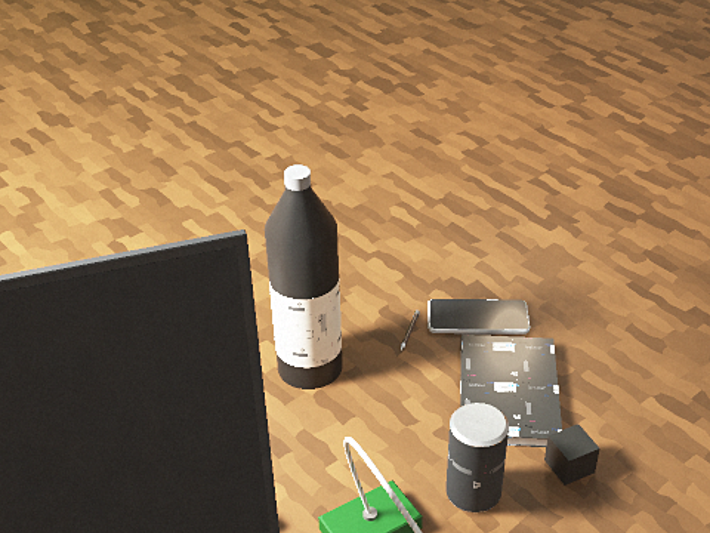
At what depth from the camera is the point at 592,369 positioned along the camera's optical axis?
4.386 feet

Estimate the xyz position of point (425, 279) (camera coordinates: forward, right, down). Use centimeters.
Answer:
(149.7, 10.6, 1.9)

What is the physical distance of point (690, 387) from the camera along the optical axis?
1306mm

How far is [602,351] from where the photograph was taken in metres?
1.364

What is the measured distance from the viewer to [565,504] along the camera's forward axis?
3.806 ft

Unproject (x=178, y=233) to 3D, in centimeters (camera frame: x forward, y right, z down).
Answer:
(160.0, -28.0, -5.3)

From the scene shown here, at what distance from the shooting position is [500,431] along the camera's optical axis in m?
1.090

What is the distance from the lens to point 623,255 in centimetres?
153.3

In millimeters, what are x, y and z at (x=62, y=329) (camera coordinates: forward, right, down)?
(738, -213, 46)

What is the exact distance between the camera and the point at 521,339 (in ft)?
4.469

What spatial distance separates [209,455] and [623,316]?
2.505 feet

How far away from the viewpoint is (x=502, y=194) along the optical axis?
1670mm

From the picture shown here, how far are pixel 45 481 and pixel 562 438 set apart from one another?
618 millimetres

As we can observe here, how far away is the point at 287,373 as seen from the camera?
1315 mm
